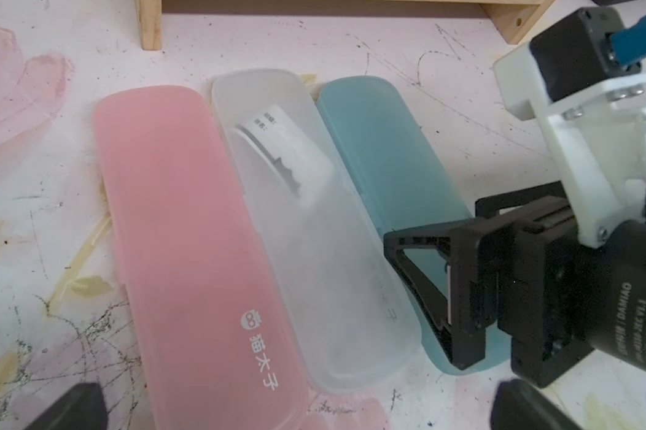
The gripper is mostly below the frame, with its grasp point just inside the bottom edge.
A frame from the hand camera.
L/R of the pink case @ [223, 368] w.r.t. gripper - left
the light blue case @ [395, 167] lateral offset from the fingertips - right 7.1 cm
end effector to the pink case @ [223, 368] axial - 8.1 cm
